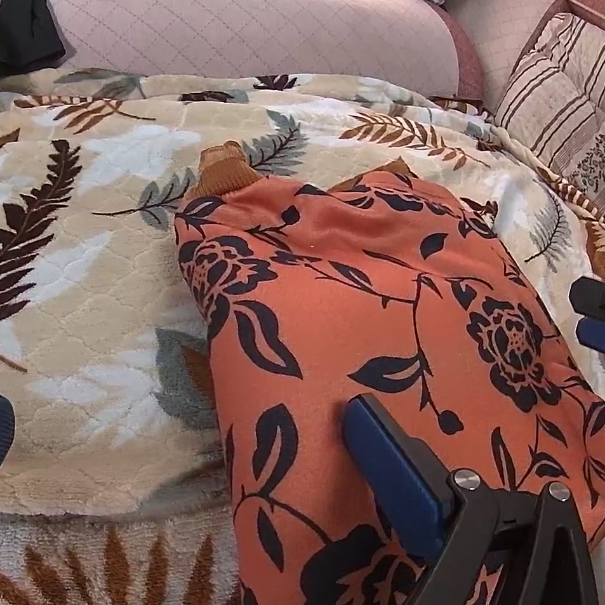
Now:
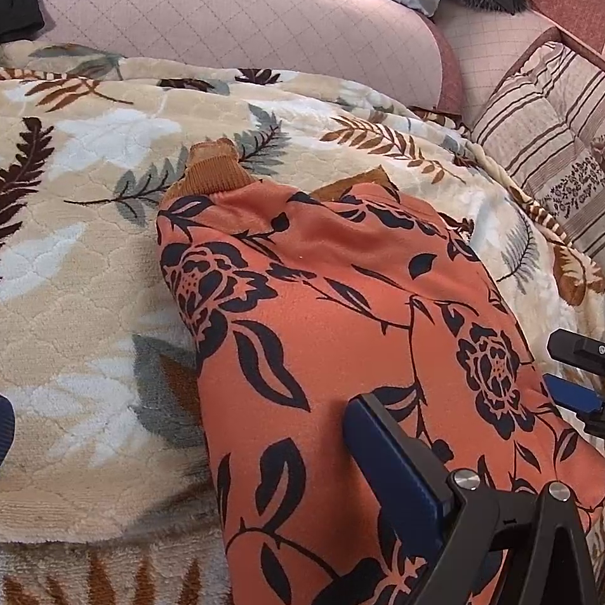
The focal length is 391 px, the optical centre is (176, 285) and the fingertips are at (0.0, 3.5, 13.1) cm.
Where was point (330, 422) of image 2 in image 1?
[325, 390]
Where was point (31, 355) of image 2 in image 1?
[61, 350]
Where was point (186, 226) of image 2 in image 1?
[199, 225]
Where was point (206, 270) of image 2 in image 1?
[214, 260]
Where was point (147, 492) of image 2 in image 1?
[163, 469]
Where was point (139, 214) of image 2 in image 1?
[162, 220]
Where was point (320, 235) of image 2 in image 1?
[330, 224]
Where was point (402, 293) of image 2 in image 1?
[410, 272]
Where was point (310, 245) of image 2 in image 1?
[321, 234]
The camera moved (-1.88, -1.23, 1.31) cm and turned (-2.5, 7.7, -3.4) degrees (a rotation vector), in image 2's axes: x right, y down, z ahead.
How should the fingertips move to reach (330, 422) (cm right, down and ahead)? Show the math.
Match in image 1: (325, 390)
Lens distortion: too large to triangulate
Depth by eye ≈ 11.0 cm
Right of the camera ≈ 4.8 cm
Down from the camera ≈ 4.3 cm
Offset = (right, down, depth) - fingertips = (4.8, 4.3, 11.0) - (0.0, 3.5, 13.1) = (4.8, 0.8, -2.1) cm
Between the fingers? maybe
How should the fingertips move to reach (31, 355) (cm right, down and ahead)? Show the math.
Match in image 1: (61, 350)
Lens distortion: too large to triangulate
Depth by eye ≈ 17.7 cm
Right of the camera ≈ -7.0 cm
Down from the camera ≈ 3.4 cm
Offset = (right, down, depth) - fingertips = (-7.0, 3.4, 17.7) - (0.0, 3.5, 13.1) = (-7.0, -0.1, 4.6) cm
Between the fingers? no
